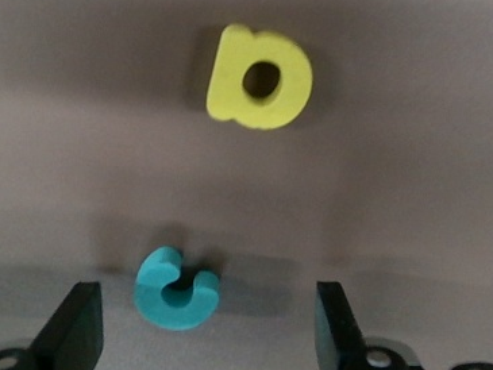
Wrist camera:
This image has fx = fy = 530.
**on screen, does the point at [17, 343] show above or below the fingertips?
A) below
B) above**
A

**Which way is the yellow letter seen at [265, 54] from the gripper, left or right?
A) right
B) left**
A

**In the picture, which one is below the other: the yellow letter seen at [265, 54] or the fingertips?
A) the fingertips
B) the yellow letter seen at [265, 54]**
A

